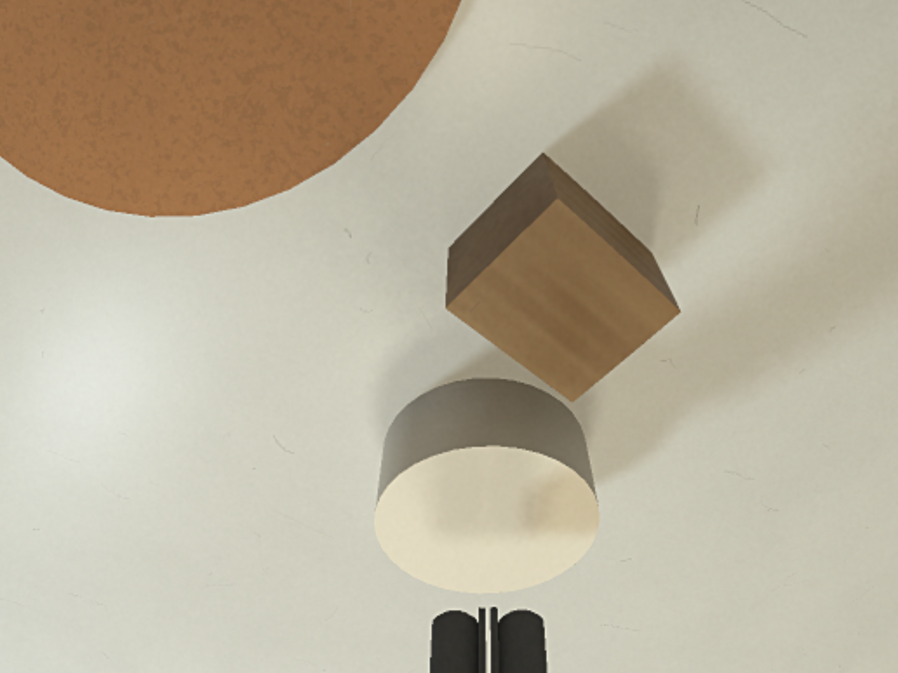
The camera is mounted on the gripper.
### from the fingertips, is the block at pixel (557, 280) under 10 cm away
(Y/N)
Y

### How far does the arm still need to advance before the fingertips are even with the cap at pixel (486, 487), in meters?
0.018 m or so.

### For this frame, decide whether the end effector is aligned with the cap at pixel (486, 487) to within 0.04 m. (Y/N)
Y

